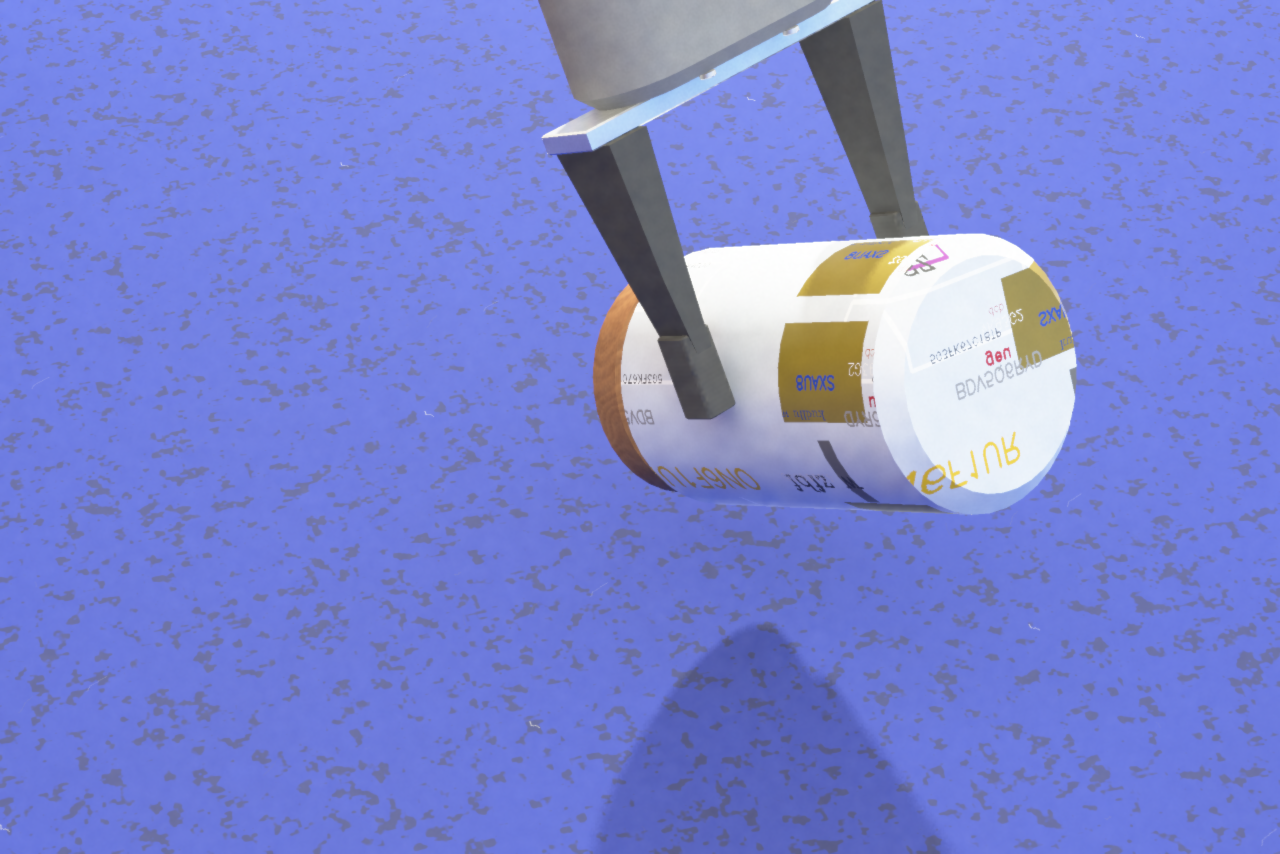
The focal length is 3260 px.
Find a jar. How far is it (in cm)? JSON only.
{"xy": [853, 378], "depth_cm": 89.6}
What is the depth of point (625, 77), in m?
0.900
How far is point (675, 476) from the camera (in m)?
0.981
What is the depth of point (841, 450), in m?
0.909
